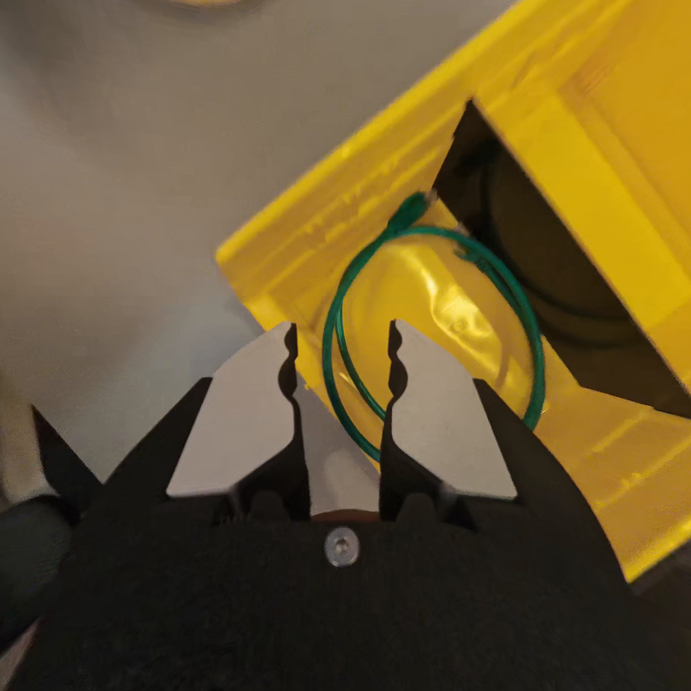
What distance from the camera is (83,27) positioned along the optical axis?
0.208m

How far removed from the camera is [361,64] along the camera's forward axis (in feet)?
0.694

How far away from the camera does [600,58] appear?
7.31 inches

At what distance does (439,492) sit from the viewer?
0.063 m

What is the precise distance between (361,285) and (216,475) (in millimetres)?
174

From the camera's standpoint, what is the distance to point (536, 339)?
0.629ft

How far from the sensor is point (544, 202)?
0.141m

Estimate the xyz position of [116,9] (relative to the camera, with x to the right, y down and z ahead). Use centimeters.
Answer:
(-16.4, -24.0, 20.7)

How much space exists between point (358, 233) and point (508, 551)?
0.558 ft

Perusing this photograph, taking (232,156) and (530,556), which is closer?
(530,556)

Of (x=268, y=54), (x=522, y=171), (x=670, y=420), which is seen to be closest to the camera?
(x=522, y=171)

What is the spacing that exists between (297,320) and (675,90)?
0.259m

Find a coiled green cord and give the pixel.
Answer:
(430,321)

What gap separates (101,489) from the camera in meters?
0.061

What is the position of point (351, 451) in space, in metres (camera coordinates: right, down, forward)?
(0.005, 0.082, 0.225)

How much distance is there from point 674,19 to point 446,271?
0.537 ft

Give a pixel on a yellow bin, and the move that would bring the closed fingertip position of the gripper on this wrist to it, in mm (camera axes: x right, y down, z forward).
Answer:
(598, 187), offset (185, -106, 68)

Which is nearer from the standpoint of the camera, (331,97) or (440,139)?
(440,139)

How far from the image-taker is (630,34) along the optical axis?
0.167 meters
